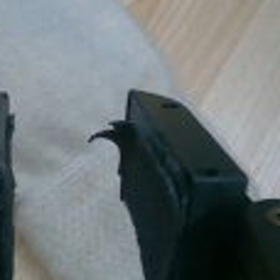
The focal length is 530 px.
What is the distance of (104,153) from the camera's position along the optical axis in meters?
0.166

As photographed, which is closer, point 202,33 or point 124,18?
point 124,18

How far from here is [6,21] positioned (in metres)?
0.171

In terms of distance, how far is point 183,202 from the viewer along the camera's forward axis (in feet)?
0.273

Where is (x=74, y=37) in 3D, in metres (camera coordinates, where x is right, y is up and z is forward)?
(-0.022, 0.034, 0.177)

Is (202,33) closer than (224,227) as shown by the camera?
No

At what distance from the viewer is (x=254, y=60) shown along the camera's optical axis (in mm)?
225

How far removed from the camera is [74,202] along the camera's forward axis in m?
0.159

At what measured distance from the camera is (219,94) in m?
0.214

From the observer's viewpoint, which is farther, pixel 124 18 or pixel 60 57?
pixel 124 18

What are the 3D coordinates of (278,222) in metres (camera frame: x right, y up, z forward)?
(0.019, -0.012, 0.080)

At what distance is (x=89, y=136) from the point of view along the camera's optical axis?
16.3 centimetres

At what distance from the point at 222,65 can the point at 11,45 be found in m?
0.089

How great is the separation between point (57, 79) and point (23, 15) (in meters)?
0.028

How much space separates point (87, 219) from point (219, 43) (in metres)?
0.100

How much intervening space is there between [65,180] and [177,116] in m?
0.067

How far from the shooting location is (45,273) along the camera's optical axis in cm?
16.9

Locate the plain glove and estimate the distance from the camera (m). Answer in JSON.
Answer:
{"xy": [3, 37], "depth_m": 0.167}
